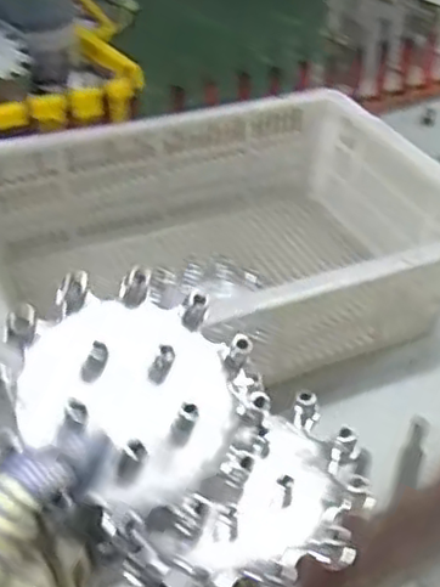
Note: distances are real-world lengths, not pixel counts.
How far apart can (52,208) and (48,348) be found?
51.4 cm

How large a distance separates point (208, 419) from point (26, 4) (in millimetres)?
1168

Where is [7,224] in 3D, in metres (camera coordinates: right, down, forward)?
(-0.234, -0.076, 0.896)

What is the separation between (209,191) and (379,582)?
55.2 centimetres

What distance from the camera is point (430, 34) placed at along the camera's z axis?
4.006 ft

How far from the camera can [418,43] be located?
1221mm

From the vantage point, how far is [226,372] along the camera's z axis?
453 millimetres

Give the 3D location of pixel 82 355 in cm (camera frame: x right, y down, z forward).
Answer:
(-7.5, 3.4, 43.2)

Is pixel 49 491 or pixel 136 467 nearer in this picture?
pixel 49 491

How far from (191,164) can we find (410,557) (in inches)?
21.51

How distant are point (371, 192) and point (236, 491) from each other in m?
0.590

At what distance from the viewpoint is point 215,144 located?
0.953m

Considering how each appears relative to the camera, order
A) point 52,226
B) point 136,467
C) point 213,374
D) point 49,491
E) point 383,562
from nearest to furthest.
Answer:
1. point 49,491
2. point 136,467
3. point 213,374
4. point 383,562
5. point 52,226

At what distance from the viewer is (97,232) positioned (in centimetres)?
94.5

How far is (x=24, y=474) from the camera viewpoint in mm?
368

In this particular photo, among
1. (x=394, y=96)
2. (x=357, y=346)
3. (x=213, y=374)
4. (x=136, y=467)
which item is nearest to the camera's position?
(x=136, y=467)

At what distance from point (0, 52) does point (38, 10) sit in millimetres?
98

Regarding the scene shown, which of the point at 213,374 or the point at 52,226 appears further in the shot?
the point at 52,226

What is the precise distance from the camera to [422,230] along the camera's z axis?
86.0 cm

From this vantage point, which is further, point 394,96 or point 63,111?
point 394,96

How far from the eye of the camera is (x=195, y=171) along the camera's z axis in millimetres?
961

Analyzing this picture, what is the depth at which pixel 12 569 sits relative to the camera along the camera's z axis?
0.361 meters

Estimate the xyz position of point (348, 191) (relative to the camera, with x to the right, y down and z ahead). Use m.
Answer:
(0.162, -0.128, 0.980)
